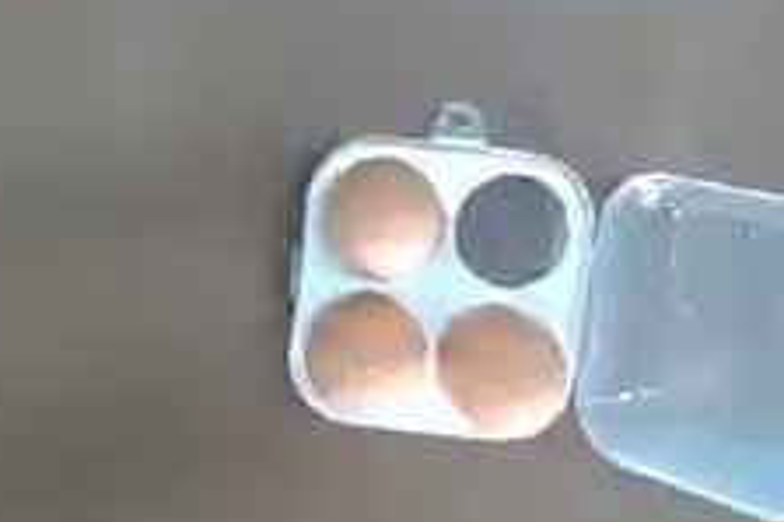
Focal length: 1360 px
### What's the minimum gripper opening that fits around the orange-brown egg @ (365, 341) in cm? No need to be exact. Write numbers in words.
Four centimetres.

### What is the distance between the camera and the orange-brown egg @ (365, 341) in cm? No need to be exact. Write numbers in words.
Forty-seven centimetres.

